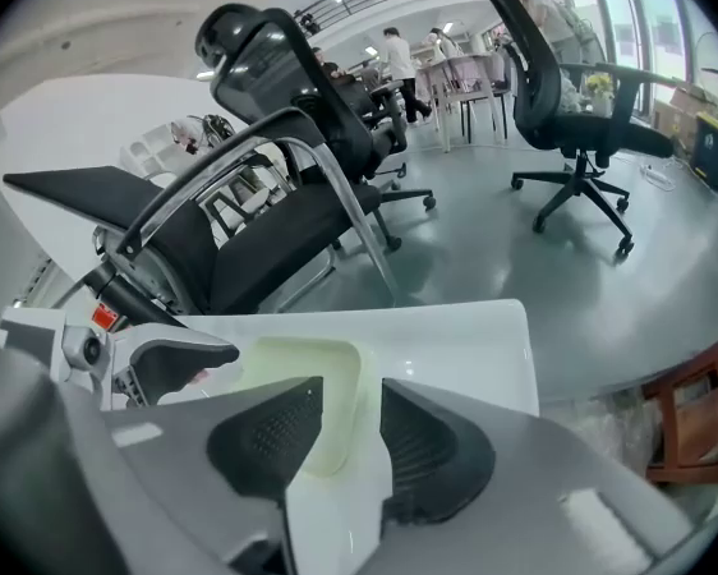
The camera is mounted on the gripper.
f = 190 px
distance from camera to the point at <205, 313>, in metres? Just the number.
0.312

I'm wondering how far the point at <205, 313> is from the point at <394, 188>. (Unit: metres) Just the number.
1.228

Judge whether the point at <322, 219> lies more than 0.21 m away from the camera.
Yes.

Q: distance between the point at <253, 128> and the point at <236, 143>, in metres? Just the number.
0.031

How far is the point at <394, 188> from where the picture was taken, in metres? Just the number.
1.167

